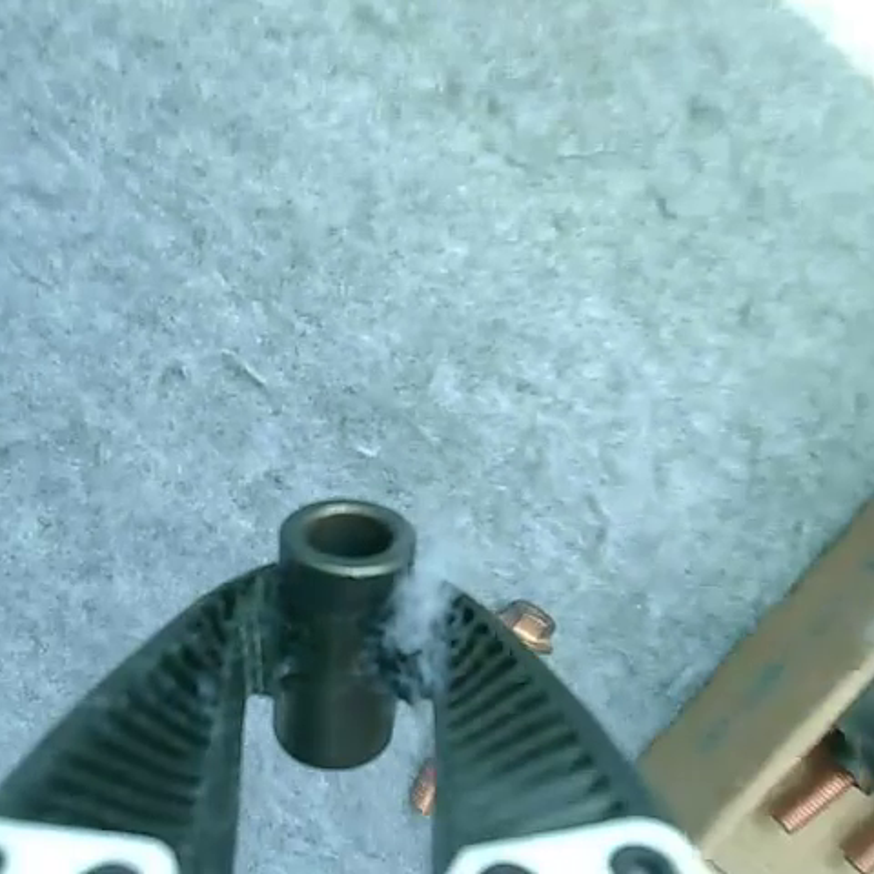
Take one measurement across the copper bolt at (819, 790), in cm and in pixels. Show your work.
Physical size ~ 2.6 cm
Edges: (781, 824), (843, 770)
Apparent size = sqrt((843 - 781)**2 + (824 - 770)**2) = 82 px
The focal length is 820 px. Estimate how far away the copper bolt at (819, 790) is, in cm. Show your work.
Distance from the camera = focal length * physical size / apparent size = 820 * 2.6 / 82 = 26.0 cm
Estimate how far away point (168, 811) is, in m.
0.081
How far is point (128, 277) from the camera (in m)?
0.252
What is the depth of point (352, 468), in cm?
25.9
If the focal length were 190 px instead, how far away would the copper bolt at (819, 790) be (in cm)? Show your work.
Distance from the camera = focal length * physical size / apparent size = 190 * 2.6 / 82 = 6.0 cm
